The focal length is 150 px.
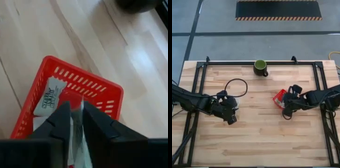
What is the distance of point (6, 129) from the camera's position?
188 mm

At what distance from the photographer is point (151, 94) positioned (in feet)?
0.973

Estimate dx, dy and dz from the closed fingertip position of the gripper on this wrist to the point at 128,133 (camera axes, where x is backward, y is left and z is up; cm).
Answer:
(4.2, -2.2, -0.3)

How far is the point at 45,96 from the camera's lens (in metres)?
0.206

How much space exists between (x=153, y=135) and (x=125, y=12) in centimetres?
24.6

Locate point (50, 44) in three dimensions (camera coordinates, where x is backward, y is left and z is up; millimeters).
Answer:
(-245, 55, 65)

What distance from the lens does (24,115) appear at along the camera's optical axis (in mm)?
158

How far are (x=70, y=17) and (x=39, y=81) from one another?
0.153 meters

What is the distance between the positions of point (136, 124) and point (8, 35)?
0.825 feet

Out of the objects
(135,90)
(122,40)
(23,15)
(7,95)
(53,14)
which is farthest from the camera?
(122,40)

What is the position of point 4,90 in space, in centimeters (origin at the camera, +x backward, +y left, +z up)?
(-19.9, 11.0, -0.9)

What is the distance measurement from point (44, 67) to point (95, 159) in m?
0.123

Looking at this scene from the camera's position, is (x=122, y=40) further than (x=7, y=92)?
Yes

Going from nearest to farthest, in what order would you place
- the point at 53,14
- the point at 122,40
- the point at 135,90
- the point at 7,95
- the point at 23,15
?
the point at 7,95 < the point at 23,15 < the point at 53,14 < the point at 135,90 < the point at 122,40

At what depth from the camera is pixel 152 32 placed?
34.4 centimetres

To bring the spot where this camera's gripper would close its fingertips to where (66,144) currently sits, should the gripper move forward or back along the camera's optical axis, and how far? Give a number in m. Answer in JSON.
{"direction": "back", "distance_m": 0.052}

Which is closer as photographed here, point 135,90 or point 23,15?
point 23,15

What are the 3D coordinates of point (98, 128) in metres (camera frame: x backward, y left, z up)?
(-0.076, -0.007, -0.021)

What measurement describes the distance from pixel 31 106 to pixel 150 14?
1.087ft

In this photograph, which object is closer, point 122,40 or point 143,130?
point 143,130

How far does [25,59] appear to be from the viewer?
222mm

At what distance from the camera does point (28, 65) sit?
0.221m

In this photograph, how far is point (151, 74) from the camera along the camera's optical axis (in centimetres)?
31.0

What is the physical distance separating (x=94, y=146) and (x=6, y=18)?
0.779ft

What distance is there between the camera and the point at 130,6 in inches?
12.12

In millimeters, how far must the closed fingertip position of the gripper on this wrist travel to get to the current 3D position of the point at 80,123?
12

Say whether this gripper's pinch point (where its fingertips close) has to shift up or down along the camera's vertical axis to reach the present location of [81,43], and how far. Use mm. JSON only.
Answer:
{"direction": "up", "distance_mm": 90}
